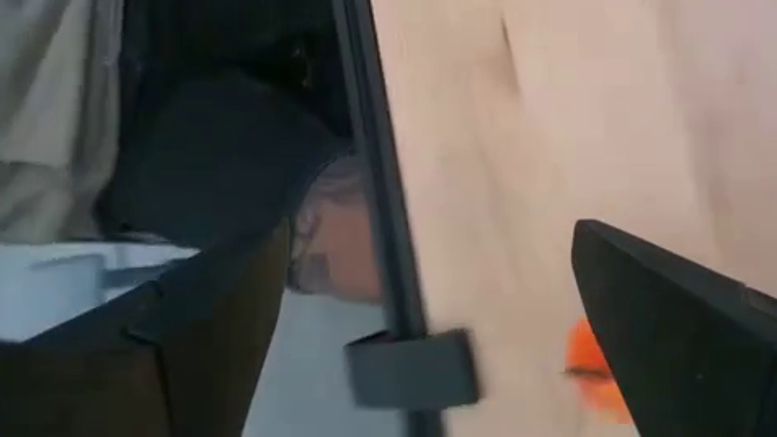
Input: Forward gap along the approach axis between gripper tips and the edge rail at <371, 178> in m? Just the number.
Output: 0.112
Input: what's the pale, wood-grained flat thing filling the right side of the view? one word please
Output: table
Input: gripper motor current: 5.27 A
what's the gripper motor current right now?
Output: the gripper motor current is 5.27 A.
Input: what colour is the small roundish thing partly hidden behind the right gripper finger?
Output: bright orange
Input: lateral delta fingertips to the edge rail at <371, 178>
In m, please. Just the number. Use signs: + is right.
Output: -0.018
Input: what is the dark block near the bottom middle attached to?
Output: the long black rail
